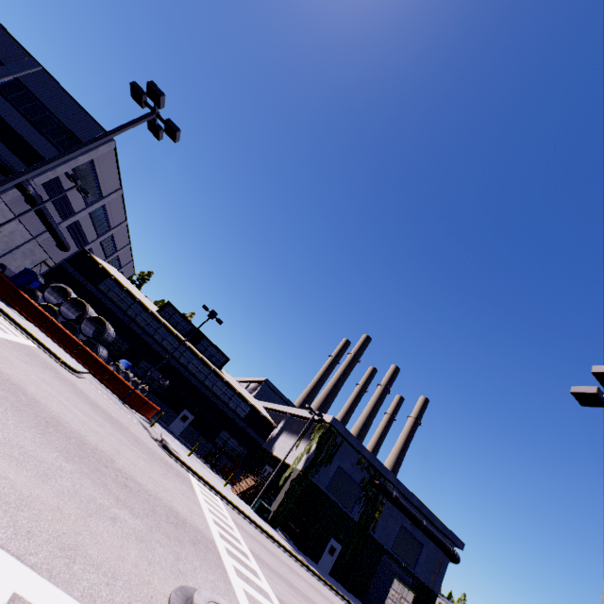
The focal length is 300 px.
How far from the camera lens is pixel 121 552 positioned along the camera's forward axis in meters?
6.18

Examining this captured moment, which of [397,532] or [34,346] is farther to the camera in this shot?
[397,532]

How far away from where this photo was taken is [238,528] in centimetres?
1692

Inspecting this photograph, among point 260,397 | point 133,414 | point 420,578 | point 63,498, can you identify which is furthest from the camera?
point 260,397

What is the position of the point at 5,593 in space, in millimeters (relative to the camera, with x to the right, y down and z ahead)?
(-3547, 3480, 3609)

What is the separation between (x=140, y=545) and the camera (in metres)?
7.02

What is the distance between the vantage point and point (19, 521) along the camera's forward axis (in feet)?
15.7

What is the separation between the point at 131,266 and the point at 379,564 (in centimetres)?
5909

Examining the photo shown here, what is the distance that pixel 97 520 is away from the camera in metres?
6.55

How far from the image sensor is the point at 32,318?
22641 mm

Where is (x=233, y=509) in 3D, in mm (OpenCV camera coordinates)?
(-4726, 14308, 20859)

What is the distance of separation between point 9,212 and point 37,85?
36.9 feet

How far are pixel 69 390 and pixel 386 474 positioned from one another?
29393mm

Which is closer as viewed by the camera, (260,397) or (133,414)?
(133,414)

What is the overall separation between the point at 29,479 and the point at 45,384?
333 inches

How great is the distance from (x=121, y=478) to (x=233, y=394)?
2723 cm

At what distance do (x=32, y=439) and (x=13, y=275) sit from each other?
30.1 metres

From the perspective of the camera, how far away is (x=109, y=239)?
139 ft

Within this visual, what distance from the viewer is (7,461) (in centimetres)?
592

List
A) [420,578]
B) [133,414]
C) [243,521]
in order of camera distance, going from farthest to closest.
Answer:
[420,578] > [133,414] > [243,521]

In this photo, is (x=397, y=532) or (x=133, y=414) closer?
(x=133, y=414)

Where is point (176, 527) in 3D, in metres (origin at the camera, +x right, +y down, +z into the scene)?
(-4.07, 7.32, 9.82)

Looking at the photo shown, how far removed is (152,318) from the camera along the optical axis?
113 feet
